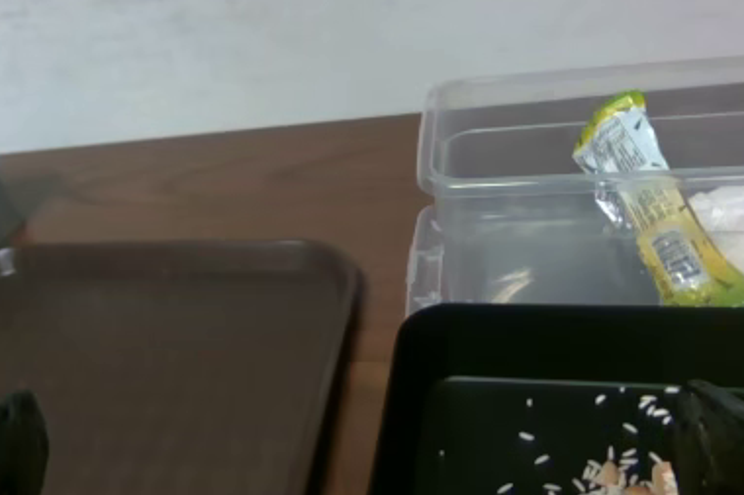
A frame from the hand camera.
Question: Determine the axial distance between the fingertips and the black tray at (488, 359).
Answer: Approx. 183 mm.

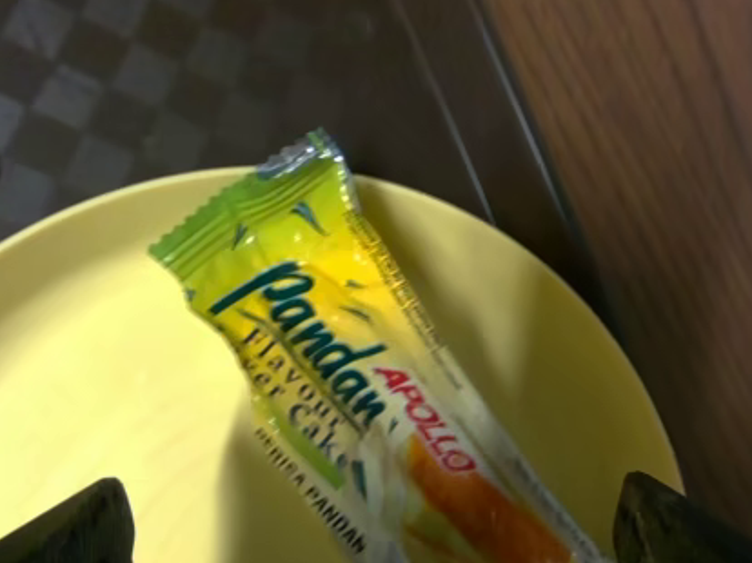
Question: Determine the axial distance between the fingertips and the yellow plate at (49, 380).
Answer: Approx. 31 mm.

